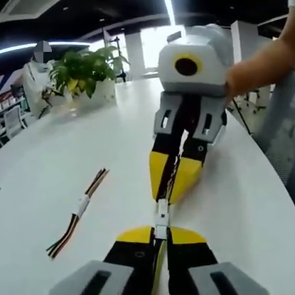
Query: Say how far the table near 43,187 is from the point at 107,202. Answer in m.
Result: Around 0.149 metres.
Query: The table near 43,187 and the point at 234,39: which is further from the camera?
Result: The point at 234,39.
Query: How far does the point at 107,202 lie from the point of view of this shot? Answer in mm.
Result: Around 179 millimetres.
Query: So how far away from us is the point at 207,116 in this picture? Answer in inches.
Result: Around 5.9 inches.
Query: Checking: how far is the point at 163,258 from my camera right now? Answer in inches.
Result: Around 4.2 inches.
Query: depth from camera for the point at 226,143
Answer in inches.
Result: Around 9.9 inches.
